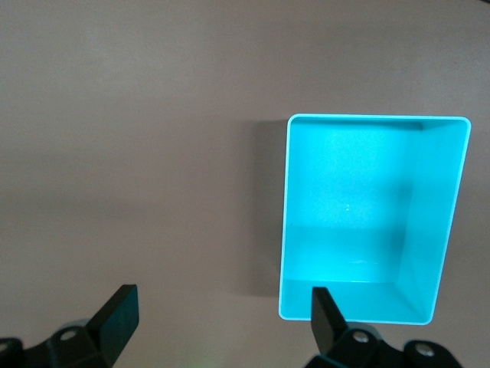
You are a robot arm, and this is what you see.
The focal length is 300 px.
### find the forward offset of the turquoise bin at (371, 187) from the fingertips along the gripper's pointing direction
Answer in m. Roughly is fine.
~0.35 m

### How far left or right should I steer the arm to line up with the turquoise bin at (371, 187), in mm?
229 mm to the right

